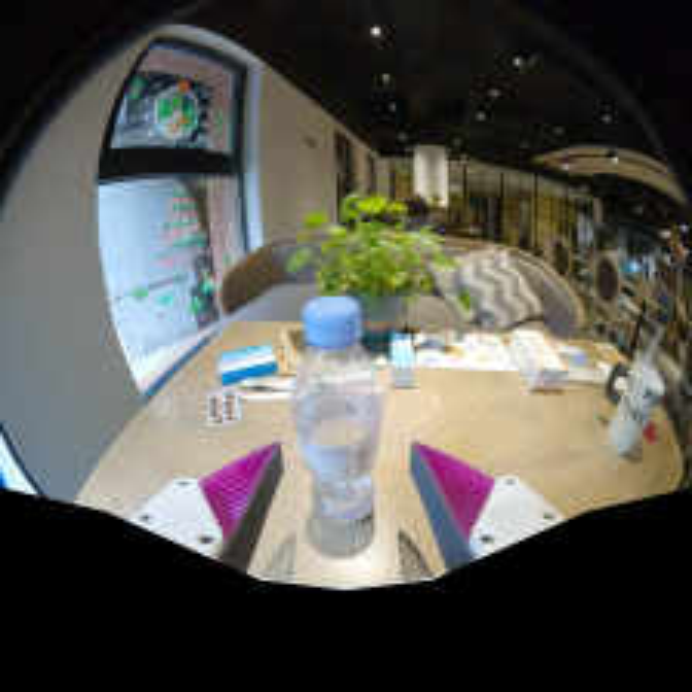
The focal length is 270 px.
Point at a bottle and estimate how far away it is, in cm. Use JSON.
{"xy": [338, 393], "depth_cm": 14.2}
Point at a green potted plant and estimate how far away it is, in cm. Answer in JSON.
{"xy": [369, 254], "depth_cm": 45.8}
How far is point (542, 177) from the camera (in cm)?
377.4
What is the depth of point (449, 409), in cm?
37.5
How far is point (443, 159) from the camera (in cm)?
389.8
